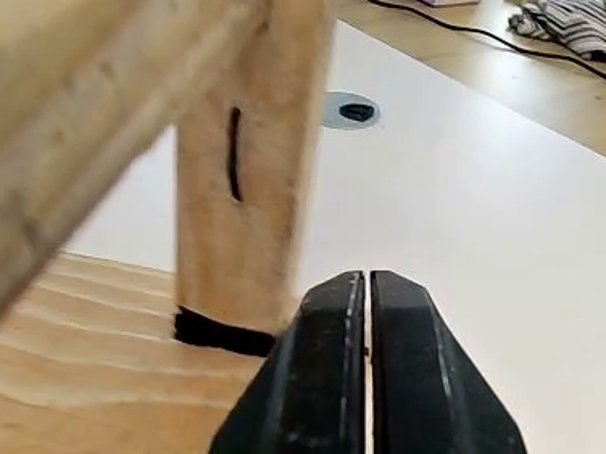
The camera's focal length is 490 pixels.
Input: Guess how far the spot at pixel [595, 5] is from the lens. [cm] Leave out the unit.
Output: 59
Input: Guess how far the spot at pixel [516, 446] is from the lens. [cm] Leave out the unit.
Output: 6
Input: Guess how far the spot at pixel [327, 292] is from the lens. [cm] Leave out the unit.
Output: 8
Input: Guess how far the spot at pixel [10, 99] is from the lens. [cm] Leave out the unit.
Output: 7
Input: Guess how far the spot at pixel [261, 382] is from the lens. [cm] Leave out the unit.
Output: 7
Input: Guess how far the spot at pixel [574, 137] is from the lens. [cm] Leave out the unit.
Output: 41
